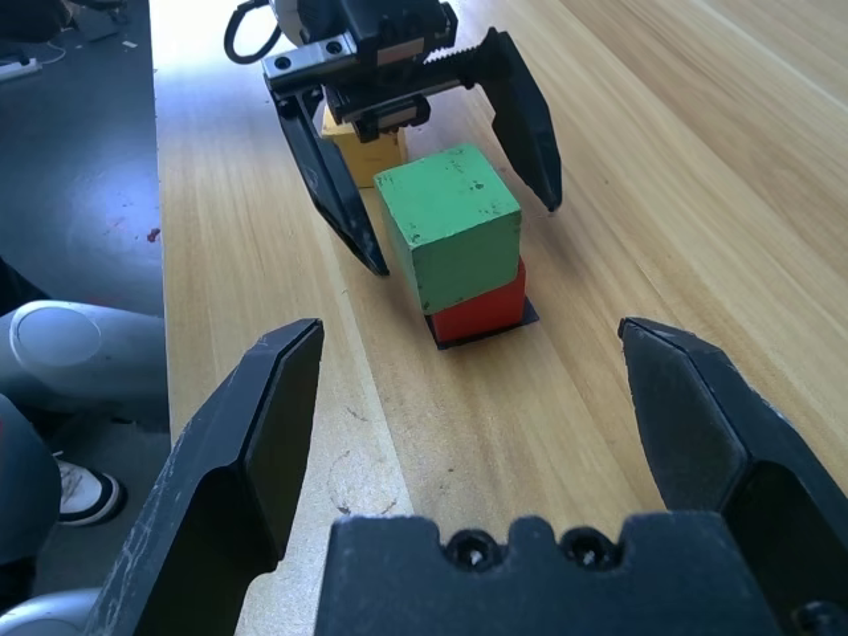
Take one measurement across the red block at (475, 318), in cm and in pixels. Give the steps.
Physical span ≈ 4.5 cm
Edges: (440, 341), (523, 288)
Span in pixels = sqrt((523 - 440)^2 + (341 - 288)^2) = 98 px
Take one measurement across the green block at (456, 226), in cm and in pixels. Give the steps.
Physical span ≈ 5.5 cm
Edges: (429, 157), (482, 292)
Span in pixels = sqrt((482 - 429)^2 + (292 - 157)^2) = 145 px
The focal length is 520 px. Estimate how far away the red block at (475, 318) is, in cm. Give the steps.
Depth = focal length * physical span / span in pixels = 520 * 4.5 / 98 = 23.9 cm
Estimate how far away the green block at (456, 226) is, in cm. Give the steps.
Depth = focal length * physical span / span in pixels = 520 * 5.5 / 145 = 19.7 cm
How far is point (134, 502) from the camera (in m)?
1.01
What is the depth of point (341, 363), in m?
0.24
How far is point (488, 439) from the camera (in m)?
0.21
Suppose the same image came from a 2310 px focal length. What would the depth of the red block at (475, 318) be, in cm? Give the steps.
Depth = focal length * physical span / span in pixels = 2310 * 4.5 / 98 = 106.1 cm
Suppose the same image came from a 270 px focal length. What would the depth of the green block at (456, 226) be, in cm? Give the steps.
Depth = focal length * physical span / span in pixels = 270 * 5.5 / 145 = 10.2 cm
